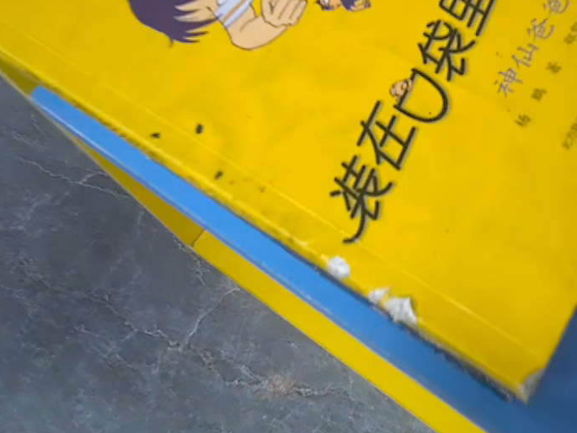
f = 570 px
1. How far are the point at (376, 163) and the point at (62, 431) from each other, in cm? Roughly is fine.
28 centimeters.
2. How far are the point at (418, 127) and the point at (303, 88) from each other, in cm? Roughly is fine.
3 centimeters.
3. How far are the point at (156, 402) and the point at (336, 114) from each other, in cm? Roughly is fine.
24 centimeters.
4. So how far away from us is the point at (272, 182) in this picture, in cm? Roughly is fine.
15 centimeters.
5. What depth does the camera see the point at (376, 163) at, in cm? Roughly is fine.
14 centimeters.
